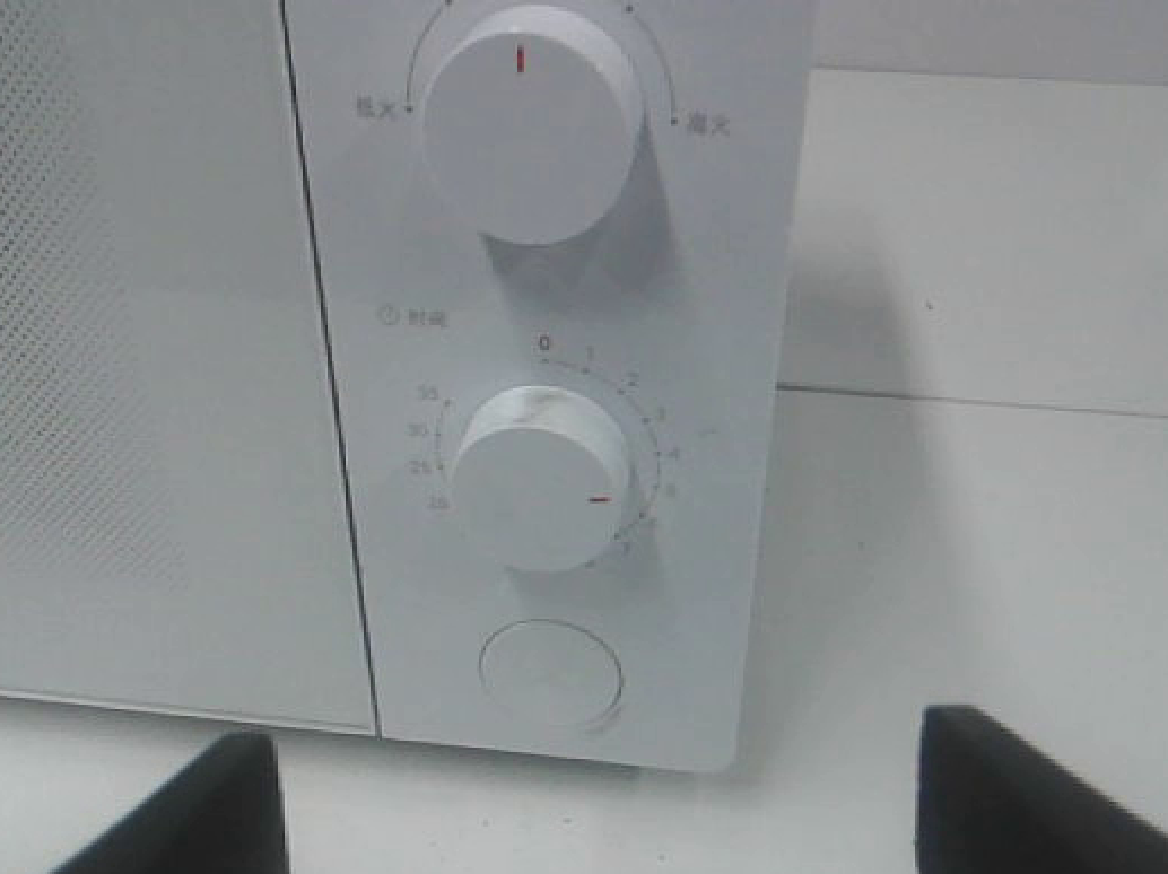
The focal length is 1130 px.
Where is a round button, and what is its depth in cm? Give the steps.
Position in the image: (552, 669)
Opposite edges: (481, 655), (619, 690)
Span in the image = √((619 − 481)² + (690 − 655)²) = 142 px
Real span ≈ 3.5 cm
Depth = focal length × real span ÷ span in the image = 1130 × 3.5 ÷ 142 = 27.9 cm
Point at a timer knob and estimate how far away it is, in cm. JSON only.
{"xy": [532, 475], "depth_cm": 22.4}
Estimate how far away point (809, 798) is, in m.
0.305
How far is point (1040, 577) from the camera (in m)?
0.389
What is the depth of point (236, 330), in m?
0.233
